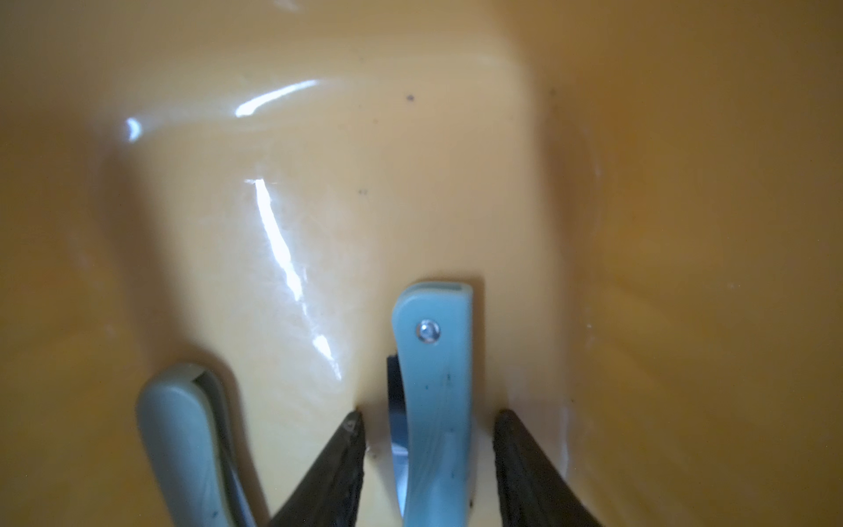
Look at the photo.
- the light blue folded fruit knife near 436,388 L-R distance from jaws: 0.3cm to the right
- the grey-green knife near 177,447 left-right relation to gripper: left
